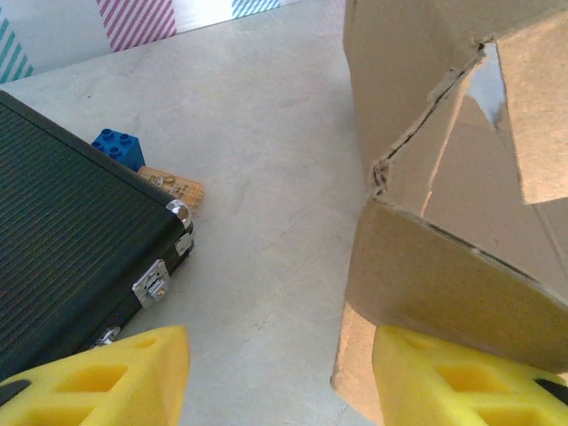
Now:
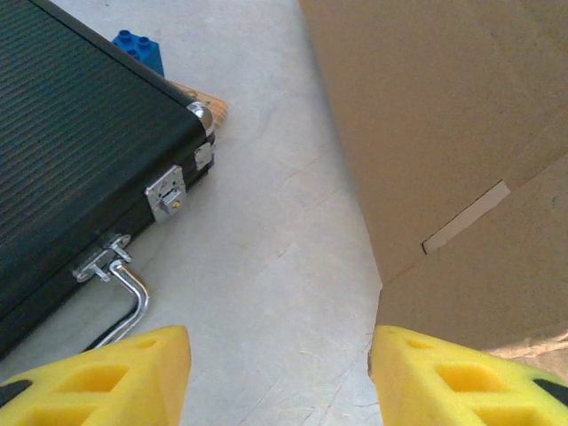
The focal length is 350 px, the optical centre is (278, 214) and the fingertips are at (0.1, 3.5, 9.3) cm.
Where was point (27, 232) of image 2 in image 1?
[33, 337]
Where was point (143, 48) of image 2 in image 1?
[124, 144]
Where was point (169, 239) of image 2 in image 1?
[157, 321]
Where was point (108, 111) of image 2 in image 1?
[96, 216]
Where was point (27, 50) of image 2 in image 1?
[23, 162]
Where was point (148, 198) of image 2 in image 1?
[135, 292]
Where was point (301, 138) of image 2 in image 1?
[273, 210]
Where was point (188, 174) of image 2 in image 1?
[171, 262]
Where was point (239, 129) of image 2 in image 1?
[216, 206]
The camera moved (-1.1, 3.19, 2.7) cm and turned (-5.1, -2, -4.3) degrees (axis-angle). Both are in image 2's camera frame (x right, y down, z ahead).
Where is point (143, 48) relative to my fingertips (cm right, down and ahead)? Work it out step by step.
Match in image 1: (124, 144)
Lens distortion: small
Without the rotation = (124, 144) rotated by (5.1, 2, 4.3) degrees = (142, 101)
Disparity in y = 101 - 48 = 53 px
Pixels from centre = 101 - 214 = -113 px
Depth = (focal length × move down - pixels from centre × move ahead) / disparity = (350 × 3.19 - (-113) × 2.7) / 53 = (1116.5 - (-305.1)) / 53 = 1421.6 / 53 = 26.8 cm
Right of the camera ≈ -10.5 cm
Down from the camera ≈ -12.9 cm
From the fingertips = (right, down, depth) - fingertips = (-10.5, -12.9, 26.8) - (0.1, 3.5, 9.3) = (-10.6, -16.4, 17.5) cm
If I closed now, would that point be between the fingertips? no
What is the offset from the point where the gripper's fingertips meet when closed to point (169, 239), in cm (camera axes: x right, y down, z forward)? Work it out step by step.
Match in image 1: (157, 321)
Lens distortion: small
Without the rotation = (157, 321) rotated by (5.1, 2, 4.3) degrees = (167, 278)
Disparity in y = 278 - 239 = 39 px
Pixels from centre = 278 - 214 = 64 px
Depth = (focal length × move down - pixels from centre × move ahead) / disparity = (350 × 3.19 - 64 × 2.7) / 39 = (1116.5 - 172.8) / 39 = 943.7 / 39 = 24.2 cm
Right of the camera = (x - centre x) × depth / focal length = (169 - 278) × 24.2 / 350 = -7.5 cm
Down from the camera = (y - centre y) × depth / focal length = (239 - 214) × 24.2 / 350 = 1.7 cm
From the fingertips = (right, down, depth) - fingertips = (-7.5, 1.7, 24.2) - (0.1, 3.5, 9.3) = (-7.6, -1.8, 14.9) cm
If I closed now, would that point be between the fingertips? no
